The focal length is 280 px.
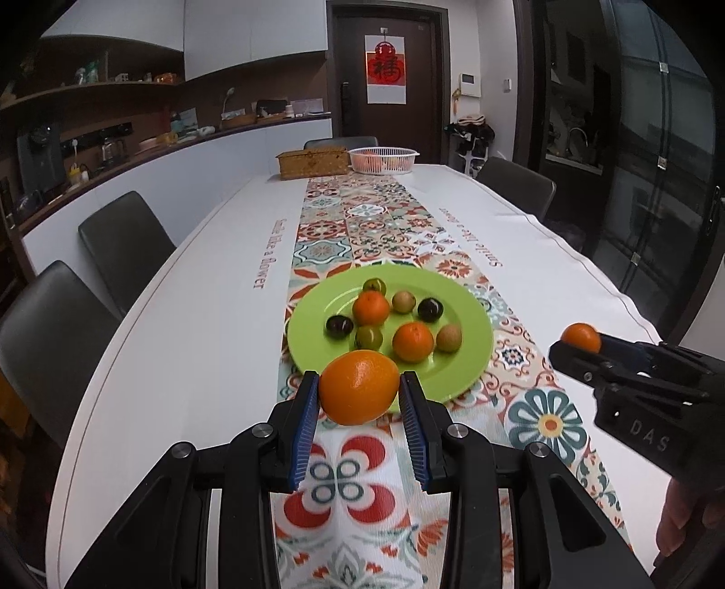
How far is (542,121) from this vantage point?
4.188 ft

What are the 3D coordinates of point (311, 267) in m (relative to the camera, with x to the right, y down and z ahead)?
(-0.073, -0.062, 0.423)

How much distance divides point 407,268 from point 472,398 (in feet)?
0.647

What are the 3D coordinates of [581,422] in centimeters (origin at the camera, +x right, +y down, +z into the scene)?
(22.1, 11.4, 19.3)

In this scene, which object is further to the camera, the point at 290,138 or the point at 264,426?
the point at 290,138

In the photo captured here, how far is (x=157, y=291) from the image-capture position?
0.401 metres

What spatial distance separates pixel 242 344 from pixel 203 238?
0.404 m

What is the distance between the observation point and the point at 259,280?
0.404 meters

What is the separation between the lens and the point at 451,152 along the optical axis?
1998 mm

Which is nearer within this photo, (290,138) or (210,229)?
(210,229)

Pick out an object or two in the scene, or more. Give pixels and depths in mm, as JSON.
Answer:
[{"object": "patterned runner", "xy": [372, 218], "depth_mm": 573}, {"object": "wicker box", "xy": [313, 163], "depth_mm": 902}, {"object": "green plate", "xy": [471, 358], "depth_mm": 252}]

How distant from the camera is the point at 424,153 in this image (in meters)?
2.174

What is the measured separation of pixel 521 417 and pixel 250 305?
347 mm

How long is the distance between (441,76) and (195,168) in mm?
2009

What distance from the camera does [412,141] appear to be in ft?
6.887

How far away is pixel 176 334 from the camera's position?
31.7 cm

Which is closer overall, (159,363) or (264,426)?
(264,426)

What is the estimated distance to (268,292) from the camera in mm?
380
